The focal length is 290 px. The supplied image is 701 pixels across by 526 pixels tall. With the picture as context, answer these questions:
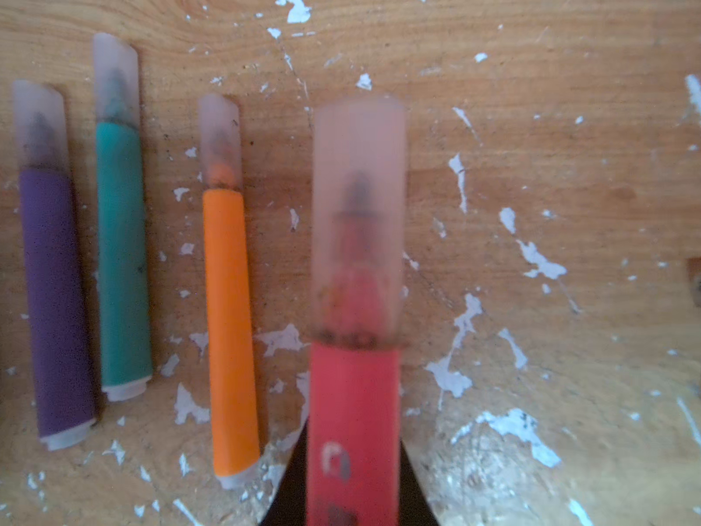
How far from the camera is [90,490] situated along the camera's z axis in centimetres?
11.4

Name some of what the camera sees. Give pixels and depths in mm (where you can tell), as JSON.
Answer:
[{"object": "purple pen", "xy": [55, 296], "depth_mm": 109}, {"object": "capped pink pen", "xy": [353, 399]}]

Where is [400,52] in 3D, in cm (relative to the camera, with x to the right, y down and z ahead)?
(2.1, -8.5, 12.6)

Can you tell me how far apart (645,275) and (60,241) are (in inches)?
8.99

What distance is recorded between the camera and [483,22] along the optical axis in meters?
0.126

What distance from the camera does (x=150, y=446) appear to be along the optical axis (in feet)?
0.378

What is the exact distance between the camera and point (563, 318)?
0.383 ft

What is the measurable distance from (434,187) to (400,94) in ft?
0.133

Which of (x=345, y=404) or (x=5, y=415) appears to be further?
(x=5, y=415)

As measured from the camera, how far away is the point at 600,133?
122 mm

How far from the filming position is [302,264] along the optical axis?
4.71 inches

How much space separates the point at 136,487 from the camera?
4.49 inches

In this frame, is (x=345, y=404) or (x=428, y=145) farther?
(x=428, y=145)

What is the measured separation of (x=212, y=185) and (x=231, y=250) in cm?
2.6

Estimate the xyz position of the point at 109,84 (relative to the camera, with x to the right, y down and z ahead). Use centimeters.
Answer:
(-10.0, -6.9, 11.6)

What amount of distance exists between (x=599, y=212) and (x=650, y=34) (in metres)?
0.077

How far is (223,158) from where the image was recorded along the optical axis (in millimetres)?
112
